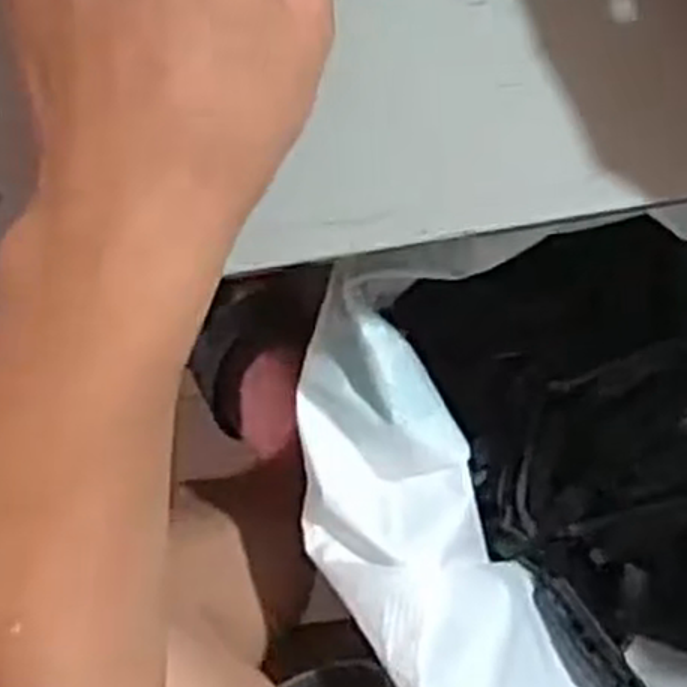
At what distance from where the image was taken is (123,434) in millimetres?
302

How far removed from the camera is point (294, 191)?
0.345 metres

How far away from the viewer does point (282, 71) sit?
29.1 centimetres

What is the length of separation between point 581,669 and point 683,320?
172 millimetres

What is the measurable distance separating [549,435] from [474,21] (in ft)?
0.746

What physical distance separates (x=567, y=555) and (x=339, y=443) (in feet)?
0.435

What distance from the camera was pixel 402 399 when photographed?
43.4cm

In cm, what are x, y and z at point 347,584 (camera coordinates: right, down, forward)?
(0.3, 9.8, 45.2)

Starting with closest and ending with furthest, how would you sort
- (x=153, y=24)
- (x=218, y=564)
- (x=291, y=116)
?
1. (x=153, y=24)
2. (x=291, y=116)
3. (x=218, y=564)

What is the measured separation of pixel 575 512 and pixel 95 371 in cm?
28.3

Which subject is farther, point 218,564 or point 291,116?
point 218,564

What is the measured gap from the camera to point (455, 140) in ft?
1.109

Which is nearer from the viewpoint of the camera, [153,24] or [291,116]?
[153,24]

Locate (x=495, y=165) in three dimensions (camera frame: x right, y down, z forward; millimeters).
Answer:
(48, -56, 335)

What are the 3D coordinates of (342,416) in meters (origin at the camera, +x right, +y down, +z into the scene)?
(0.001, 0.030, 0.454)

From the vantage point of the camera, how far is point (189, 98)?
278mm

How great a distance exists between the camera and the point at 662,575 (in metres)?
0.506

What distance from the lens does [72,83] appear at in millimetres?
283

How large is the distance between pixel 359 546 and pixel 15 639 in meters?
0.174

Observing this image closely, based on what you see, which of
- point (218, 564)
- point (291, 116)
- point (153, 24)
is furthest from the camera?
point (218, 564)

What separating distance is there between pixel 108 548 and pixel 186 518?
0.223 meters

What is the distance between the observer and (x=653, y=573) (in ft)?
1.662
